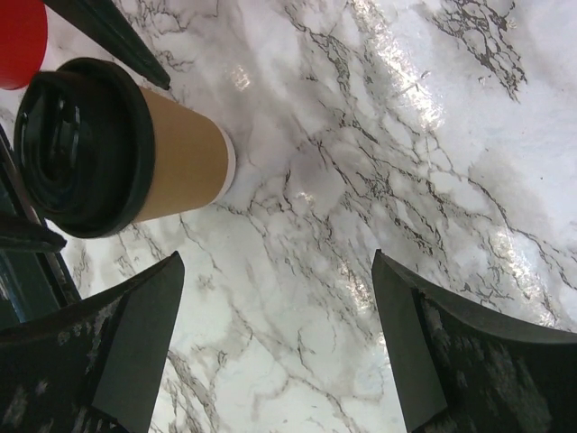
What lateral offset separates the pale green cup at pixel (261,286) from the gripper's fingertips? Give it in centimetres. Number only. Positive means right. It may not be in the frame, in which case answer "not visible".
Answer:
not visible
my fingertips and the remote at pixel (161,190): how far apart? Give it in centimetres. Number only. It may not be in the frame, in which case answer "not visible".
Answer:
not visible
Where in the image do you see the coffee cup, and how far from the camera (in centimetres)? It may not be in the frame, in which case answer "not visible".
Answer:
(181,162), 18.8 centimetres
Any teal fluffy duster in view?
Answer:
No
